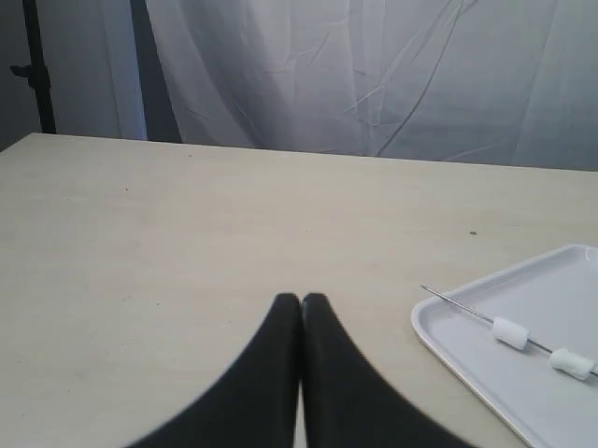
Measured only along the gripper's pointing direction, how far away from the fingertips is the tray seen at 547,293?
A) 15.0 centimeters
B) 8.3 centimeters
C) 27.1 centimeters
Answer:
C
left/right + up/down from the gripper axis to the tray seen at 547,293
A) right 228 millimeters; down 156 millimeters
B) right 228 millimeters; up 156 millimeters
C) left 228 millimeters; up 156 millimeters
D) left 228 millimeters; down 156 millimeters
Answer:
A
